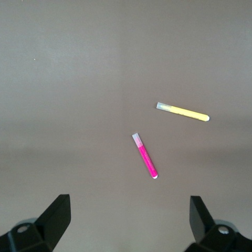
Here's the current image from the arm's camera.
Relative to the end effector, the magenta pen at [145, 156] falls on the right.
In camera coordinates, the magenta pen at [145, 156] has a depth of fifty-three centimetres.
